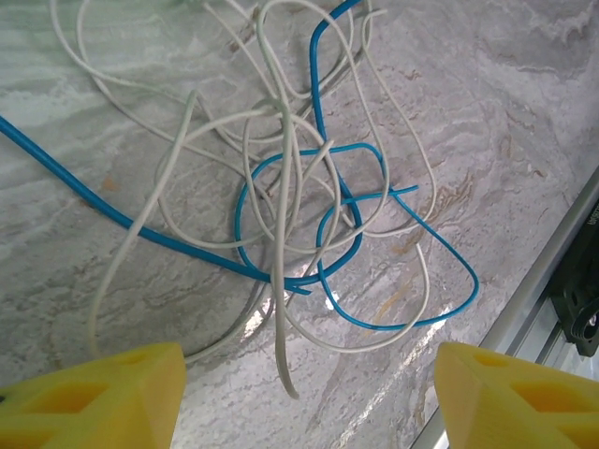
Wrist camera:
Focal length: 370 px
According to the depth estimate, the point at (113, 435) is 6.2 centimetres from the camera.
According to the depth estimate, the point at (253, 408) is 13.3 centimetres from the camera.
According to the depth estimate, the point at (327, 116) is 15.6 centimetres from the camera.
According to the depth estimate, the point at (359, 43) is 16.8 centimetres from the camera.
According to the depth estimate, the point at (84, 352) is 10.6 centimetres from the camera.
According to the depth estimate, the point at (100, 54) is 11.1 centimetres from the camera.
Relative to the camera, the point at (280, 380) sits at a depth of 13.9 centimetres.
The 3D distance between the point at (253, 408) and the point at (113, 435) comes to 7.8 centimetres.
